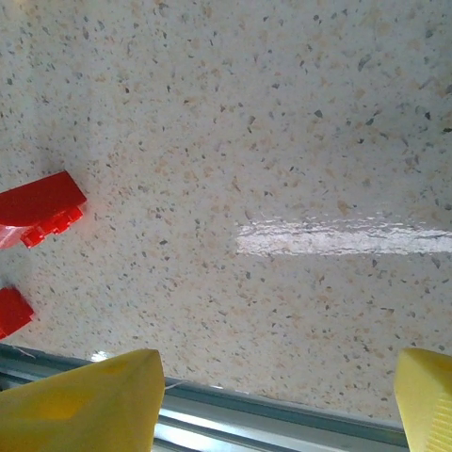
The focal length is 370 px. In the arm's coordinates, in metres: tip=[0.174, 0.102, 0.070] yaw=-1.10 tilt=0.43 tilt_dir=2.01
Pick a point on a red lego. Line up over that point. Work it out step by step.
Red lego: pixel (23, 214)
Spot straight below the gripper: (343, 254)
Error right in the image ~ -0.142 m
Error up in the image ~ 0.007 m
Image right, in the arm's axes = (cos(yaw), sin(yaw)) = (cos(-1.10), sin(-1.10)) = (0.454, -0.891)
Image up, in the arm's axes = (-sin(yaw), cos(yaw)) = (0.891, 0.454)
Move = error right * image right + error up * image up = -0.142 * (0.454, -0.891) + 0.007 * (0.891, 0.454) = (-0.058, 0.130) m
Goal = tip + move = (0.174, 0.102) + (-0.058, 0.130) = (0.116, 0.232) m
Distance to move = sqrt((-0.058)**2 + 0.130**2) = 0.142 m
Already lined up (within 0.02 m)? 0.142 >= 0.02, so no
